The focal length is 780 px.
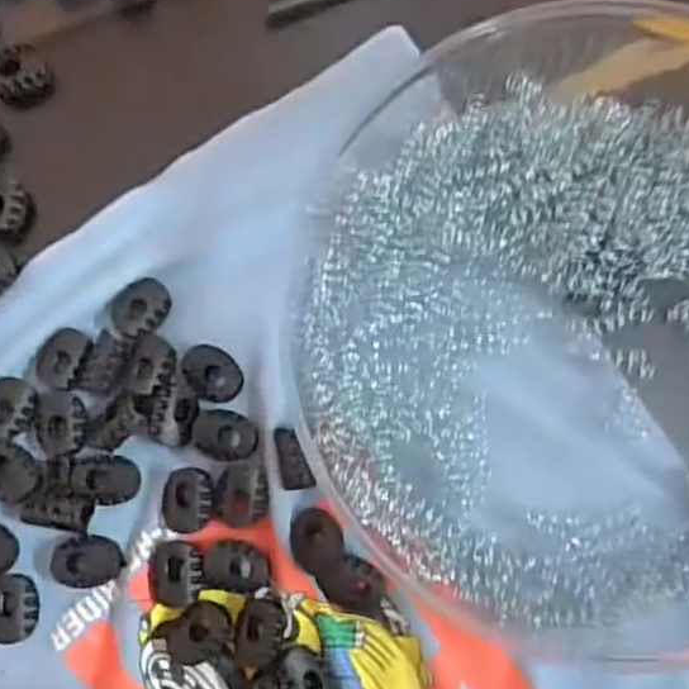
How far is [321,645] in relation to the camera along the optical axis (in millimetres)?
254

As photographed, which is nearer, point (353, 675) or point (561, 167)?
point (353, 675)

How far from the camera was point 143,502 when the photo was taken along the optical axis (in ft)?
0.863

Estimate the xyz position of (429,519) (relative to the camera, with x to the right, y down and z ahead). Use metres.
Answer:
(0.029, 0.060, 0.257)

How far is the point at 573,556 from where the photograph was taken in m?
0.254

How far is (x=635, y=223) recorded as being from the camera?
27.0 cm

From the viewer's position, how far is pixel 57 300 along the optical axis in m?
0.279

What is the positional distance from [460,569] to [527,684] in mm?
44

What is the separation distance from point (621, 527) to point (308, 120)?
180 millimetres

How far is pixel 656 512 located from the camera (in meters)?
0.257

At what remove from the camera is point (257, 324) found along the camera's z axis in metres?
0.277

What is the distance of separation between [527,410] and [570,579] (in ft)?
0.189

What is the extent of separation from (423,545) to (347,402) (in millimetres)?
54

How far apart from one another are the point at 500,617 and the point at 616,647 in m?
0.040

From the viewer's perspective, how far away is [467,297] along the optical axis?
0.887 ft

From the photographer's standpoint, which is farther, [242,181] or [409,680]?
[242,181]

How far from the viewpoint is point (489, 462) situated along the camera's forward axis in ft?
0.854

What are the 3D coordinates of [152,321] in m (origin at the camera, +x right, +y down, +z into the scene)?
(-0.066, -0.007, 0.271)

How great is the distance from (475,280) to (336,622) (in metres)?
0.126

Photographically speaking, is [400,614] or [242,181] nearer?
[400,614]

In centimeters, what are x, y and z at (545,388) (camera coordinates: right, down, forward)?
(6.9, 1.6, 26.7)
